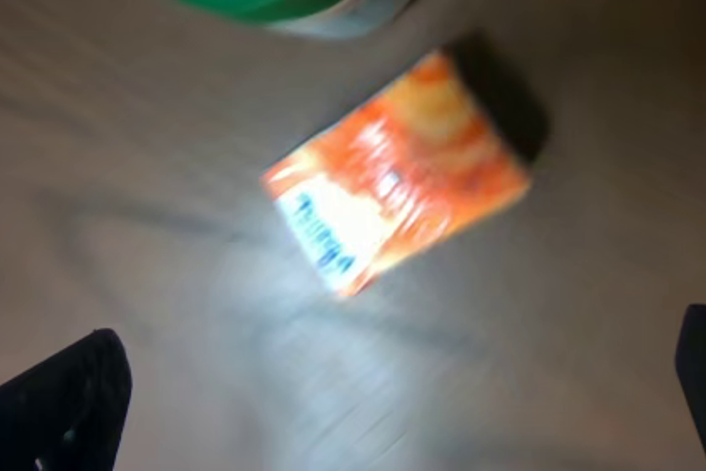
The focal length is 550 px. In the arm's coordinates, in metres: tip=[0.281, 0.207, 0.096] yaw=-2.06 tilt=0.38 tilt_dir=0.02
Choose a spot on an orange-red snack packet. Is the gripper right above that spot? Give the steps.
Orange-red snack packet: at (410, 170)
Spot straight below the gripper: (445, 233)
Error right in the image ≈ -0.008 m
Error up in the image ≈ 0.026 m
Image right, in the arm's axes = (cos(yaw), sin(yaw)) = (cos(-2.06), sin(-2.06)) = (-0.470, -0.883)
Image up, in the arm's axes = (-sin(yaw), cos(yaw)) = (0.883, -0.470)
Move = error right * image right + error up * image up = -0.008 * (-0.470, -0.883) + 0.026 * (0.883, -0.470) = (0.027, -0.005) m
Target = tip + move = (0.281, 0.207) + (0.027, -0.005) = (0.308, 0.202) m
Distance to move = sqrt(0.027^2 + (-0.005)^2) = 0.027 m
Lined up (within 0.02 m)? 0.027 >= 0.02, so no
